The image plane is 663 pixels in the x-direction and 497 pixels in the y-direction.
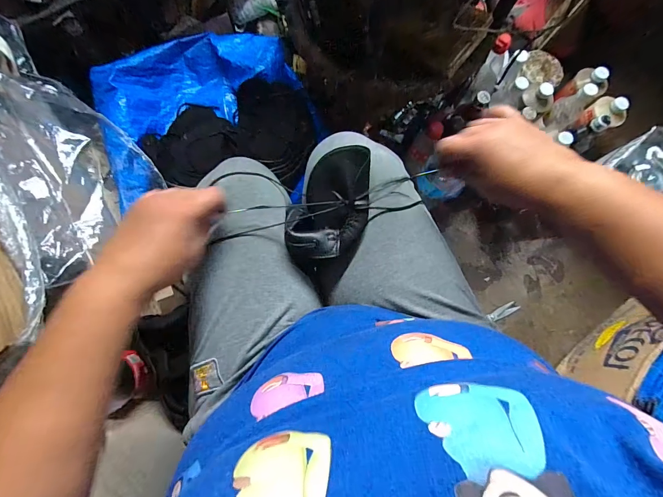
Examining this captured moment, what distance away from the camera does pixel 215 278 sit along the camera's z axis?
1.144 ft

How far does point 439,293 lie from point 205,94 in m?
0.80

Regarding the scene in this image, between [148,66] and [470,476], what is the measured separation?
3.098 ft

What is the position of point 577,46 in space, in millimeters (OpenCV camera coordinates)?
(624, -513, 841)

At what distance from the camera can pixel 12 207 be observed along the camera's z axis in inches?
14.69

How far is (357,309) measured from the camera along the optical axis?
0.34 m

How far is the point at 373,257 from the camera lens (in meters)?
0.36

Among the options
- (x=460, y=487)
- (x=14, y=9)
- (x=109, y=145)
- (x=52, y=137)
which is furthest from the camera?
(x=14, y=9)

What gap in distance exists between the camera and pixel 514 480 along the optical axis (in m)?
0.14

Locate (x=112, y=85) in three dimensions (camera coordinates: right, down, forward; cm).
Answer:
(-48.0, -35.6, 72.5)

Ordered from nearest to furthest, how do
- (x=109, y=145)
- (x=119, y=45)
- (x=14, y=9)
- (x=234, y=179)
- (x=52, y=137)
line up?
1. (x=234, y=179)
2. (x=52, y=137)
3. (x=109, y=145)
4. (x=14, y=9)
5. (x=119, y=45)

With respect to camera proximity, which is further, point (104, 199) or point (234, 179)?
point (104, 199)

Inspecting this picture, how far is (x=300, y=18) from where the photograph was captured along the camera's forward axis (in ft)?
1.89

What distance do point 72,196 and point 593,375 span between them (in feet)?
3.12

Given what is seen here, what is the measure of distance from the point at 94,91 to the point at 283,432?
2.876ft

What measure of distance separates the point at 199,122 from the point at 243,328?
68.7 centimetres

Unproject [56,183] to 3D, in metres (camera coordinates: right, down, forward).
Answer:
(-0.348, -0.082, 0.419)

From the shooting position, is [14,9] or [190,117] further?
[190,117]

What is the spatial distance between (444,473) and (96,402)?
247 mm

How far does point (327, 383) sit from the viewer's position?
22.1 centimetres

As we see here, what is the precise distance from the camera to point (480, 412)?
15.8 cm

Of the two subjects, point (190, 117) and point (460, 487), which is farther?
point (190, 117)

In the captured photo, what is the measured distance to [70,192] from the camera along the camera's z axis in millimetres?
426
